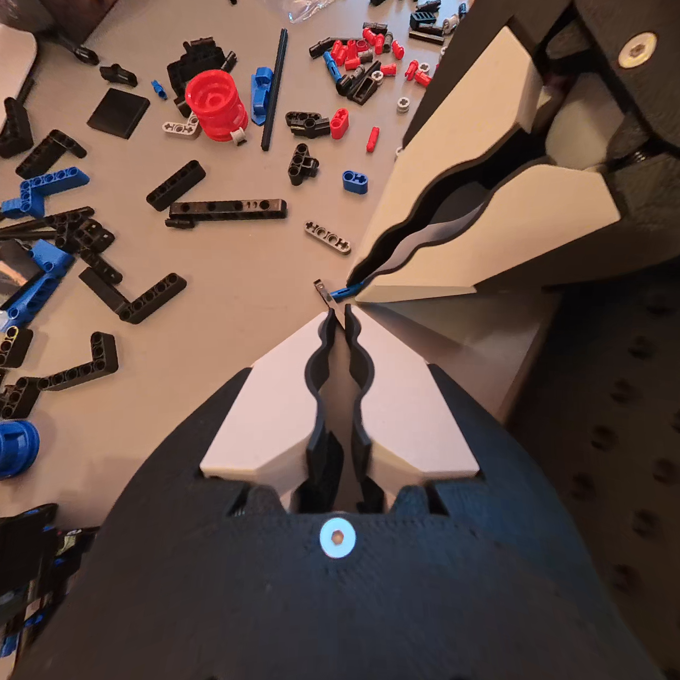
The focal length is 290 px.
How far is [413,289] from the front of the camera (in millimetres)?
120

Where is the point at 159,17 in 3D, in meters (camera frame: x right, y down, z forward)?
(-0.134, -0.240, 0.212)

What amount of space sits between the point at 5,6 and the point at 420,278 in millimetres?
350

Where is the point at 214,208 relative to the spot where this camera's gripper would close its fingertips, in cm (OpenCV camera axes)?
(-7.5, -6.4, 2.0)

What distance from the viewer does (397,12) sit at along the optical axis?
0.637 ft

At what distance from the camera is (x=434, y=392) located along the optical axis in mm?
84

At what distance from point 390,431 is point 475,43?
11.6cm

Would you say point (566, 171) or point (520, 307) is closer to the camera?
point (566, 171)

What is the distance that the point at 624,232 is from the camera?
0.242ft

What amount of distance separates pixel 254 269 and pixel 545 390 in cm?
16.0

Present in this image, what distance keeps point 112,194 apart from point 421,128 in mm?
195

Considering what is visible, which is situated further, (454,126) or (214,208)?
(214,208)

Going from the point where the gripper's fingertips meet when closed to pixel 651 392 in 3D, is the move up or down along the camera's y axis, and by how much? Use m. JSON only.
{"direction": "down", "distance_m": 0.037}

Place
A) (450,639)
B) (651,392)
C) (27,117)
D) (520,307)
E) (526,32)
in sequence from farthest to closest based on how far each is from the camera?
(27,117) > (520,307) > (651,392) > (526,32) > (450,639)

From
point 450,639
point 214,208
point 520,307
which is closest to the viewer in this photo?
point 450,639

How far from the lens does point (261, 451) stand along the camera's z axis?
0.068 metres

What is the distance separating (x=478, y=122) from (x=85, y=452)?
0.748ft

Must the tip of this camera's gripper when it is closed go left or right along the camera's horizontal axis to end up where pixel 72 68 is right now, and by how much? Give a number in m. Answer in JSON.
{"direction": "left", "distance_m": 0.196}

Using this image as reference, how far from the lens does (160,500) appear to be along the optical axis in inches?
2.29

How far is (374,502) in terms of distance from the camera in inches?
5.30

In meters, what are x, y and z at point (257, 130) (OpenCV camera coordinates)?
(-0.054, -0.136, 0.185)

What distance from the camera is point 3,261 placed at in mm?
166

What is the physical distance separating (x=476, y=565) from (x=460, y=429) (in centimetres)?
3.2

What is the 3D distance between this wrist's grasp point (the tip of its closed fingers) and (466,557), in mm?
119

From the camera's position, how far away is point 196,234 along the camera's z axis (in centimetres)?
17.3

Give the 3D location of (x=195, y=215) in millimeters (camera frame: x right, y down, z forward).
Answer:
(-85, -74, 169)

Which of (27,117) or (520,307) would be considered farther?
(27,117)
